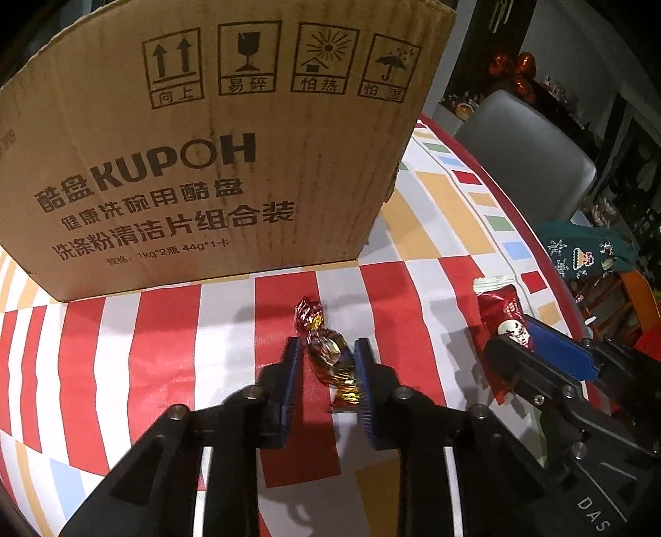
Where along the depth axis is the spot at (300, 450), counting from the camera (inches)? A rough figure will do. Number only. 4
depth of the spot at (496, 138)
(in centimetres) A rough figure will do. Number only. 47
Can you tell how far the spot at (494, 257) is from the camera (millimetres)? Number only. 196
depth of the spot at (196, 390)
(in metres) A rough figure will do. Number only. 0.11
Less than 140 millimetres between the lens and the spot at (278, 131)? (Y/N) Y
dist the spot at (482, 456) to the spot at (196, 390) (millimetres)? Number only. 127
